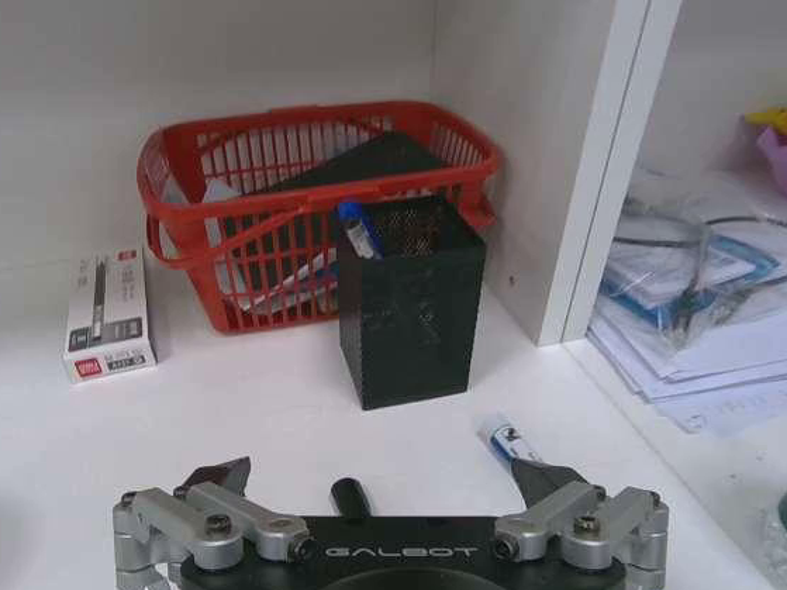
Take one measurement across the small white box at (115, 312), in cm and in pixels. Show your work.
Real size: about 5.6 cm
Opposite edges: (68, 319), (146, 309)
Apparent size = sqrt((146 - 68)^2 + (319 - 309)^2) = 79 px
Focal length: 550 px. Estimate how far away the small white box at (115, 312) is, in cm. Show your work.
Distance from the camera = focal length * real size / apparent size = 550 * 5.6 / 79 = 39.0 cm
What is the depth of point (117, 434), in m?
0.34
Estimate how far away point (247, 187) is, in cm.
48.4
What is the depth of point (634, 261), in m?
0.39
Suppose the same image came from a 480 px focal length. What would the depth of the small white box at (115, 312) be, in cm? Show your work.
Distance from the camera = focal length * real size / apparent size = 480 * 5.6 / 79 = 34.0 cm
